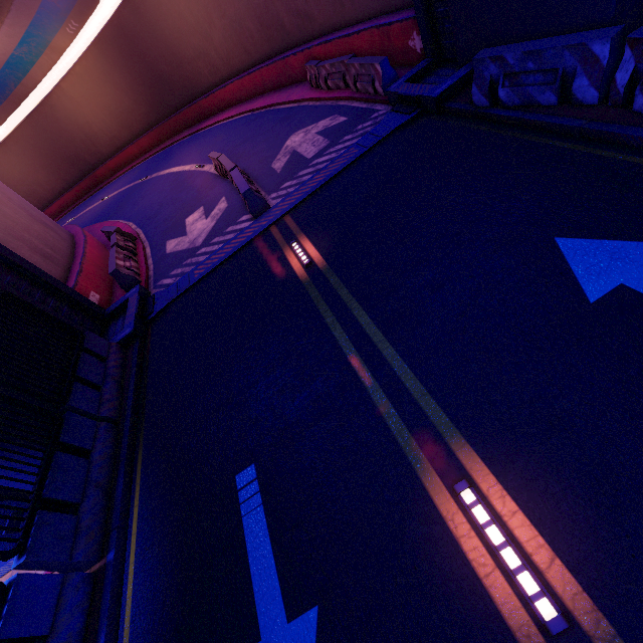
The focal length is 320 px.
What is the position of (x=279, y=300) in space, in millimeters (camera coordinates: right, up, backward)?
(-890, 440, -6863)

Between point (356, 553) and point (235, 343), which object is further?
point (235, 343)

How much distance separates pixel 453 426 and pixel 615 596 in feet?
5.63

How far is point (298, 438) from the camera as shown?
4.68 meters

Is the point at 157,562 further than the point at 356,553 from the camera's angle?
Yes

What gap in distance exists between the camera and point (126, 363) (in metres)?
8.25

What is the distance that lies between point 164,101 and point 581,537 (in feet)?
114

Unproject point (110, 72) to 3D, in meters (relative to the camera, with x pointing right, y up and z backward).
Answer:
(-17.30, 20.34, -26.30)

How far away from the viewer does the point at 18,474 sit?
6324 mm

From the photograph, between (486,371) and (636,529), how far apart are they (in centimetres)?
179

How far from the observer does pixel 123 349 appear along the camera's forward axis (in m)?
8.63

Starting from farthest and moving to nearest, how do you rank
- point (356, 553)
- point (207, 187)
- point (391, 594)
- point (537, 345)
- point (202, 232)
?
point (207, 187) > point (202, 232) > point (537, 345) > point (356, 553) > point (391, 594)

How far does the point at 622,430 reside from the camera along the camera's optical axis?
3016 mm

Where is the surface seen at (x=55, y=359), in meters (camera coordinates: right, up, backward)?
(-6.30, -0.89, -7.62)

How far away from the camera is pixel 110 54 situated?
81.7ft

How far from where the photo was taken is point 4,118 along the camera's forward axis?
30.9 metres

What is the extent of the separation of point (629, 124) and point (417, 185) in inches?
128

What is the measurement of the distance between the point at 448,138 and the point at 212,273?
689 centimetres

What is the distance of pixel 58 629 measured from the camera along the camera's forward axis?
4.18 m

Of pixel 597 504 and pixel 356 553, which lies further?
pixel 356 553

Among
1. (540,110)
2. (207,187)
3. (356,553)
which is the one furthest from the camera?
(207,187)

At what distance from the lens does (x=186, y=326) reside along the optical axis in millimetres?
8219

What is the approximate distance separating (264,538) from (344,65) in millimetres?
14564
